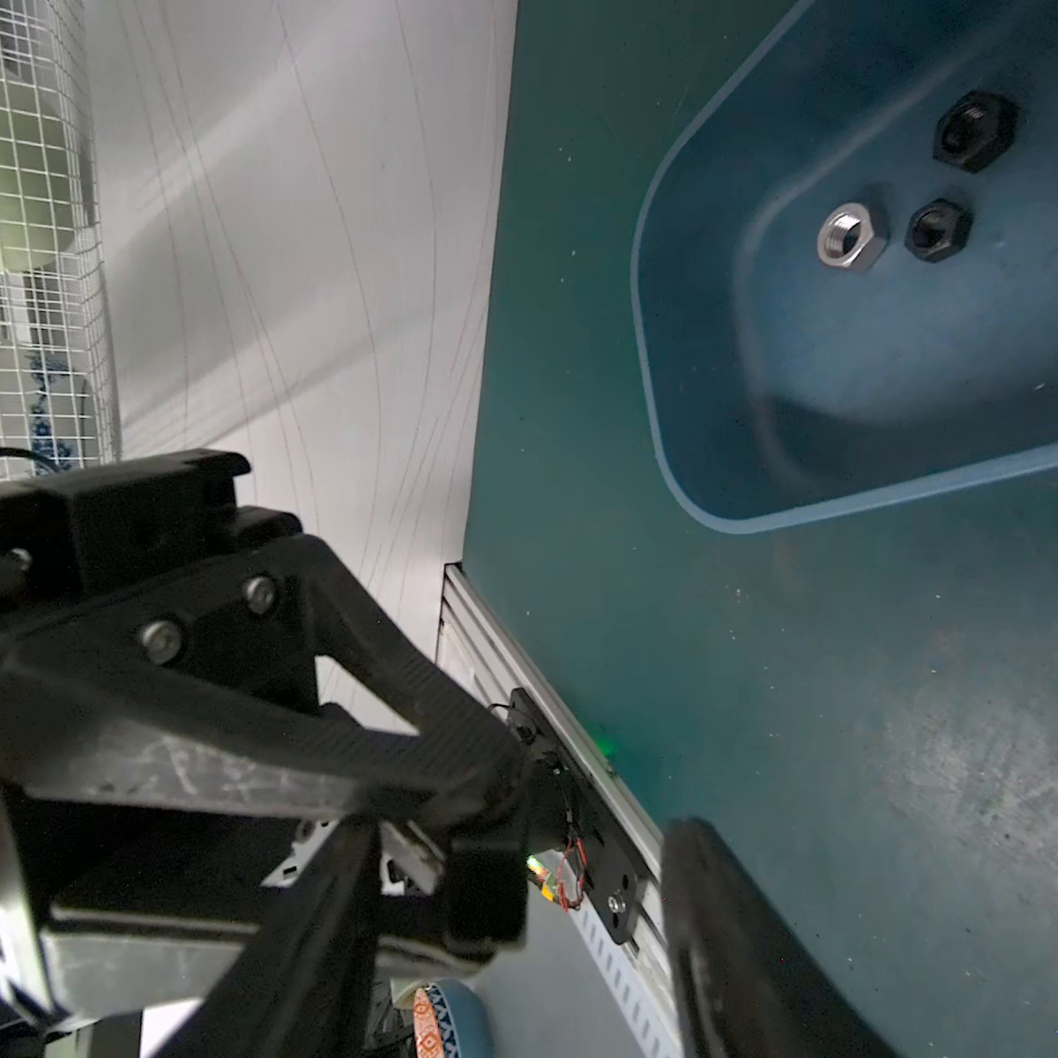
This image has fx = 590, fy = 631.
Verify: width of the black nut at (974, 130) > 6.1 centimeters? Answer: No
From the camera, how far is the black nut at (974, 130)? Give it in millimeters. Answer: ~210 millimeters
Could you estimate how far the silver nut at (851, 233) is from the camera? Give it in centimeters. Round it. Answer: ~25 centimeters
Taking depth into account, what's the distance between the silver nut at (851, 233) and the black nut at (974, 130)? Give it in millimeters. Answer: ~49 millimeters
